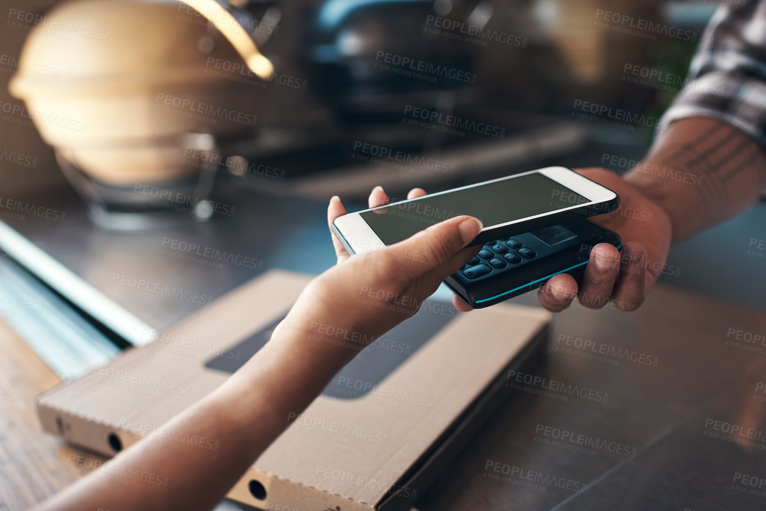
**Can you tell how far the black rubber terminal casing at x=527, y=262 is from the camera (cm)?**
33.6 cm

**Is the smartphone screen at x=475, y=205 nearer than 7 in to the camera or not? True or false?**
False

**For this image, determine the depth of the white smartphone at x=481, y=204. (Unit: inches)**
13.6 in

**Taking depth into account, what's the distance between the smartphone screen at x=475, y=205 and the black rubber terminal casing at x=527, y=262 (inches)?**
1.5 in

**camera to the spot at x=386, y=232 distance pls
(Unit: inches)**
12.9 in

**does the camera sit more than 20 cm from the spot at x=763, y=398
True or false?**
True

